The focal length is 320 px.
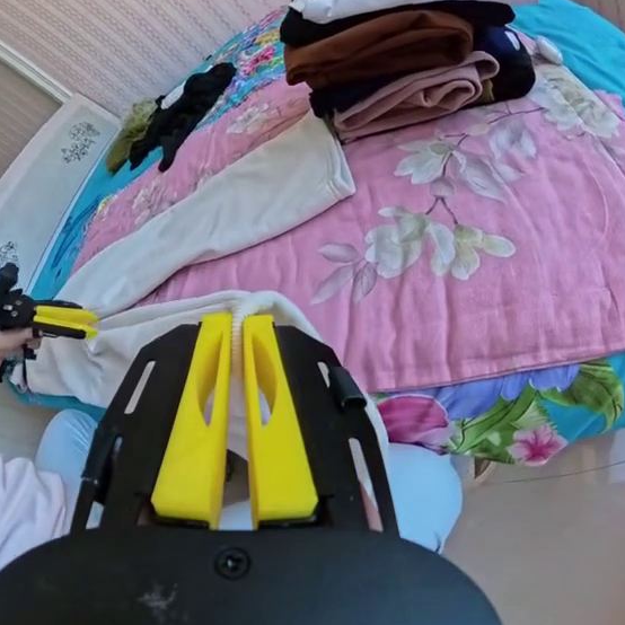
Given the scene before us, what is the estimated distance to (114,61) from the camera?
129.2 cm

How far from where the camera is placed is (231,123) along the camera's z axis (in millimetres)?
713

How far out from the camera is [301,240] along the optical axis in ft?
1.366

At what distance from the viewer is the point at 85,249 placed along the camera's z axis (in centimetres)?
92.8

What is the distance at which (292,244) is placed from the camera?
1.382 feet

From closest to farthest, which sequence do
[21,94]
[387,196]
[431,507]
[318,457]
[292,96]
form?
[318,457], [431,507], [387,196], [292,96], [21,94]

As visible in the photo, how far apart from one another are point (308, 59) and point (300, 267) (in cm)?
27.5

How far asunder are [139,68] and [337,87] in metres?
1.832

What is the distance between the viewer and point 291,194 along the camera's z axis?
44.7 centimetres

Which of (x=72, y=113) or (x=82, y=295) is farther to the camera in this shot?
(x=72, y=113)

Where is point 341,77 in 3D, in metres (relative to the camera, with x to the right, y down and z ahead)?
(0.058, -0.326, 0.379)

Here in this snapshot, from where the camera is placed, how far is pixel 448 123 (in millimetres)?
381

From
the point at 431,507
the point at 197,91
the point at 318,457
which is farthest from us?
the point at 197,91

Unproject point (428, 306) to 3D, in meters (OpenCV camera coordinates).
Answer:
(0.111, -0.006, 0.299)

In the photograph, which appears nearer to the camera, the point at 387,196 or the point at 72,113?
the point at 387,196

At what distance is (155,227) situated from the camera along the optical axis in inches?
25.55

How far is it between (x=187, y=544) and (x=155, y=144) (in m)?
1.316

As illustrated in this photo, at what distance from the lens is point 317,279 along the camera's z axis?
1.236 ft

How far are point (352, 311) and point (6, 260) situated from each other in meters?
1.612

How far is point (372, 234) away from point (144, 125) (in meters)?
1.388

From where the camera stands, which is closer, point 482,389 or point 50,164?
point 482,389

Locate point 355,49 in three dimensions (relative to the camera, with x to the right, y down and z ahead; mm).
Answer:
(72, -318, 314)
